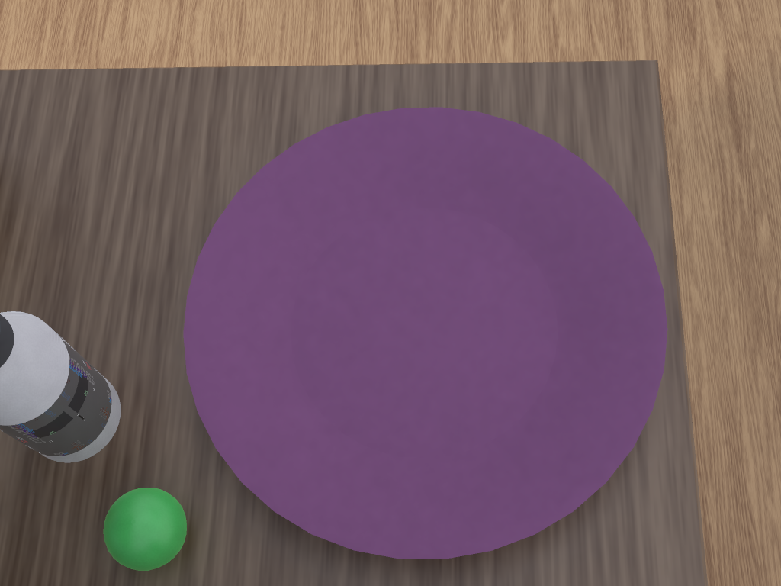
Question: Figure out the depth difference between the spot at (688, 52) and the closer spot at (269, 346)
Measure in mm. Reply in plain English.
Answer: The spot at (688, 52) sits 1128 mm further back.

Question: Judging from the image, how far is the ball near (145, 529) from the plate near (425, 333), in mm? Reply in plain English.
Answer: Estimated: 170 mm.

Question: how far away is the ball near (145, 529) from the camera in this shot
Measure in mm. Reply in plain English.
Answer: The depth is 448 mm.

